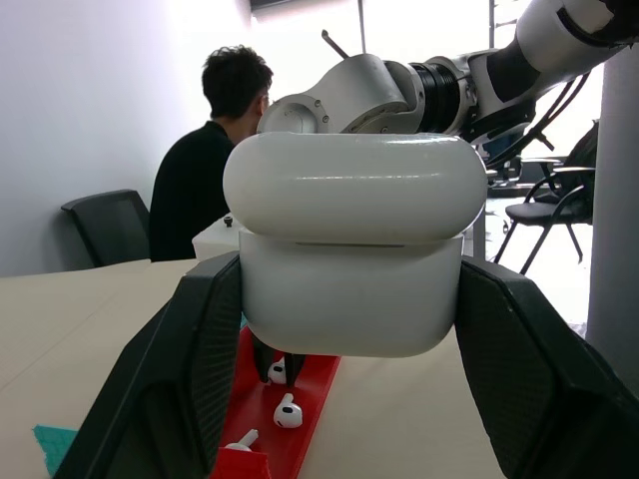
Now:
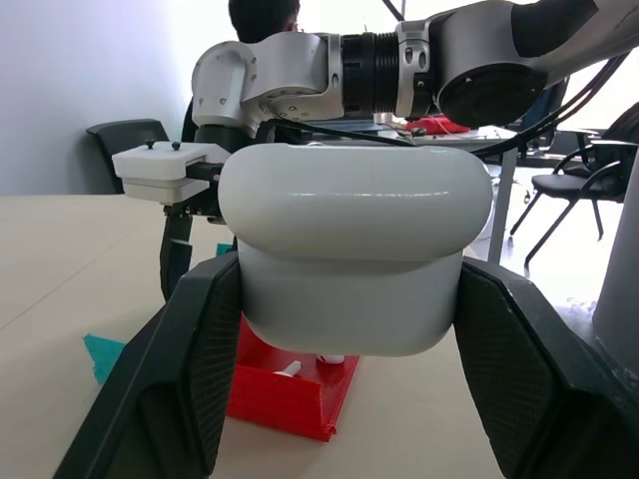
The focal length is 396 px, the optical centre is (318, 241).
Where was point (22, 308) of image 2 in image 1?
out of view
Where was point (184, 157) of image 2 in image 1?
moved
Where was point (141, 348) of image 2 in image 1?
on the gripper
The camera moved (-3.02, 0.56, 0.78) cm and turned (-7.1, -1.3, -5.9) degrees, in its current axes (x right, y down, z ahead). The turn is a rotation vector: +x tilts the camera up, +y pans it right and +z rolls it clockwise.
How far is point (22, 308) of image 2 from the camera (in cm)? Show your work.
Same point in image 1: out of view, so can't triangulate
Estimated depth ~ 35.0 cm
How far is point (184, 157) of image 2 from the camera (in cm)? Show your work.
Same point in image 1: it moved, so can't triangulate
Estimated depth ~ 22.5 cm
